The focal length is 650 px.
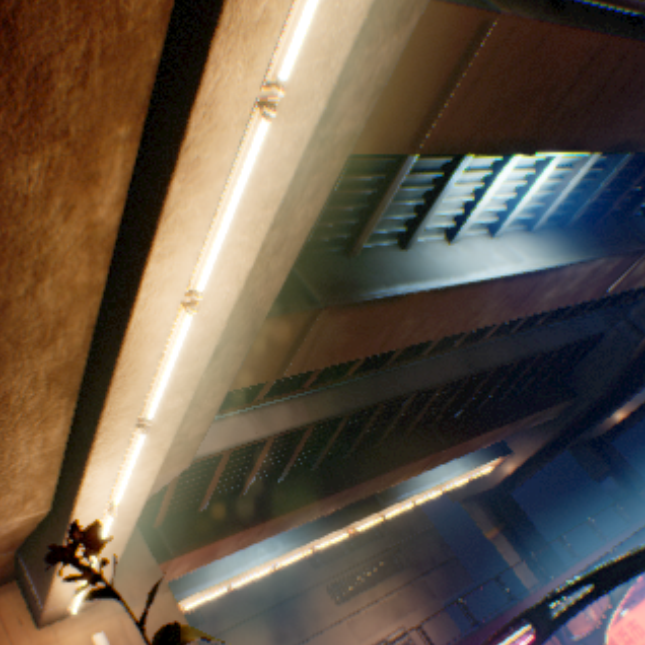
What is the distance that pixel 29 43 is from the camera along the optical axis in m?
5.21

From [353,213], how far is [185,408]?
638 centimetres

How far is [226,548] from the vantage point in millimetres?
21842

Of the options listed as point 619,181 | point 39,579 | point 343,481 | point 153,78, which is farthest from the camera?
point 343,481

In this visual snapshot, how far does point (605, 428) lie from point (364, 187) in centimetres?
4292

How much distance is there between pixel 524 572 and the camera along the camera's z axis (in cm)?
4059

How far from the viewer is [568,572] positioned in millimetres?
27826

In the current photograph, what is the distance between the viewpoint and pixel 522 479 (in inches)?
1614

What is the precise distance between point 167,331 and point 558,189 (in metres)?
13.9

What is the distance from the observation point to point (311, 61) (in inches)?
246

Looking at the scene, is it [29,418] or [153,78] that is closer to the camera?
[153,78]

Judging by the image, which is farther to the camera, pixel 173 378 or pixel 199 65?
pixel 173 378

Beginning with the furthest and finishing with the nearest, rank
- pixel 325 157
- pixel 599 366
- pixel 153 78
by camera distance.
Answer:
pixel 599 366, pixel 325 157, pixel 153 78

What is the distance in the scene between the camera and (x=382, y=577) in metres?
49.3

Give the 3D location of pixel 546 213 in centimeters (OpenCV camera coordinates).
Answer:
(583, -267, 1895)

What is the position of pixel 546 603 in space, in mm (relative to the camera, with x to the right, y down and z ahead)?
(5586, 7127, 16110)

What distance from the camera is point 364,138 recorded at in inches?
391

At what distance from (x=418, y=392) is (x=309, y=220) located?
18.6m

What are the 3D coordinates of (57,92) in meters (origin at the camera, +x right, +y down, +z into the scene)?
(-2.25, -1.88, 5.62)

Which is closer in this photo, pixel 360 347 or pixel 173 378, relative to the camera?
pixel 173 378

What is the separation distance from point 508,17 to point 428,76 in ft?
4.14

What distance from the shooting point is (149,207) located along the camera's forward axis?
259 inches

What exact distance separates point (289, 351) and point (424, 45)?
614 centimetres
